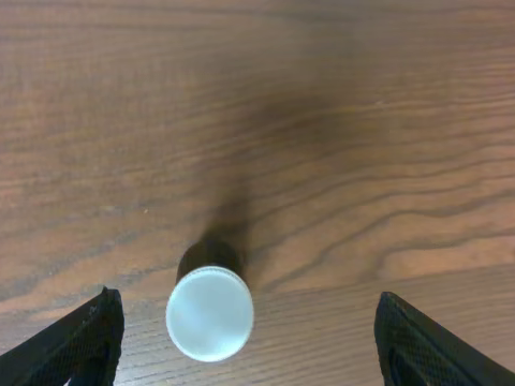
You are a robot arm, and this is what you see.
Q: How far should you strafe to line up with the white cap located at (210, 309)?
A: 0.5 inches left.
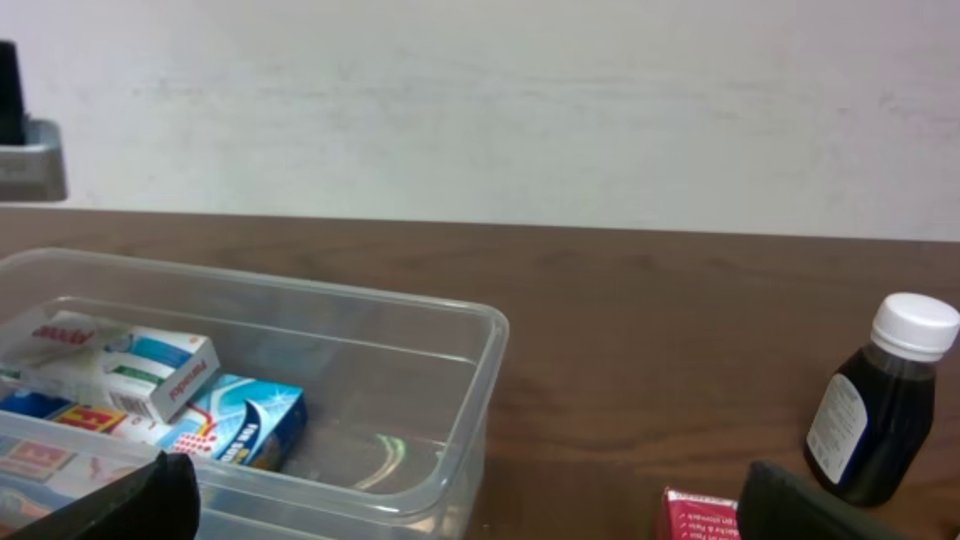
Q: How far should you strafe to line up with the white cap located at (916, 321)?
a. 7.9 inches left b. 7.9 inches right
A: b
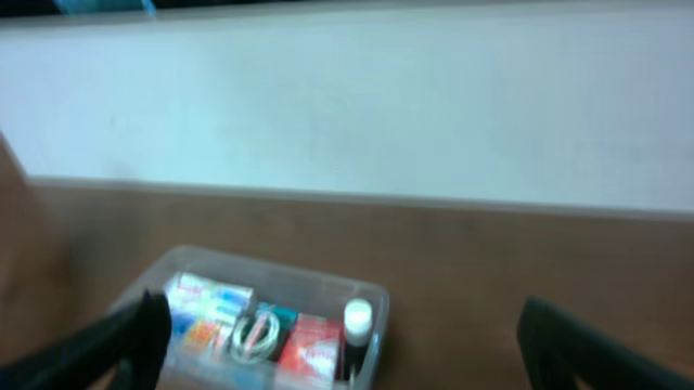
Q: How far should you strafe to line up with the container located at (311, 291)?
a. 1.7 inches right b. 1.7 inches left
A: b
